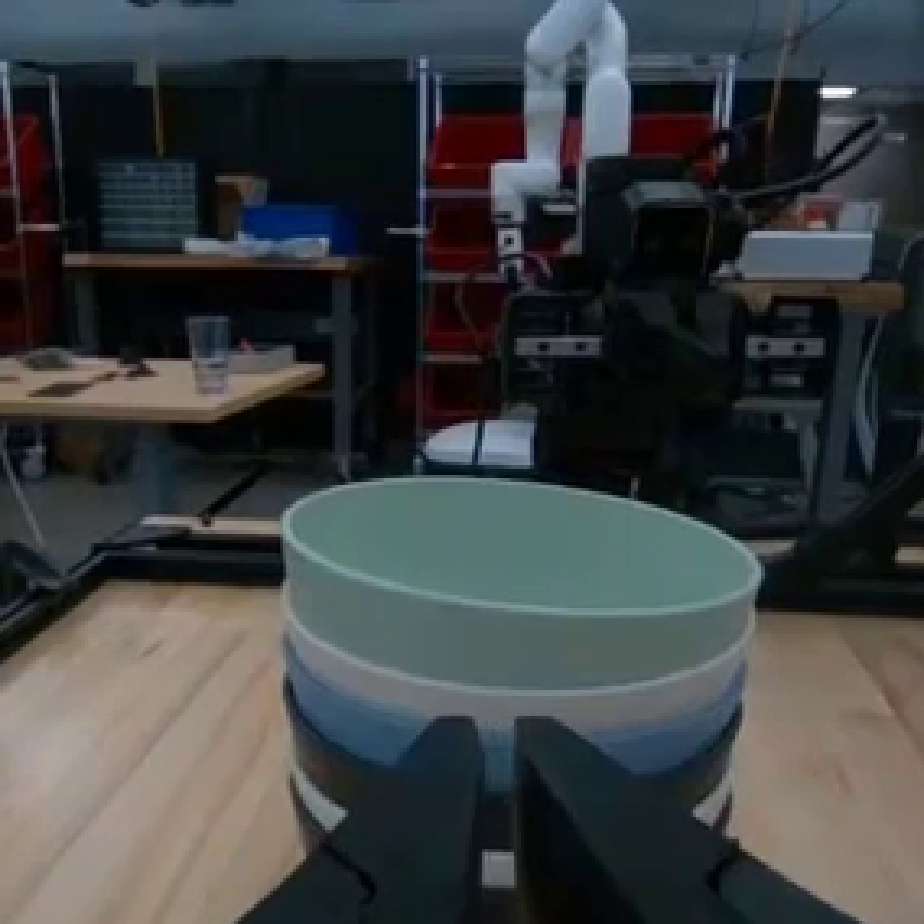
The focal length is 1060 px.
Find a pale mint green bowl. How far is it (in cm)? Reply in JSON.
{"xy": [479, 554], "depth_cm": 40.5}
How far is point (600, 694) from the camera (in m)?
0.28
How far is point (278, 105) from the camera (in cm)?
464.2
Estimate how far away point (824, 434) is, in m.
2.57
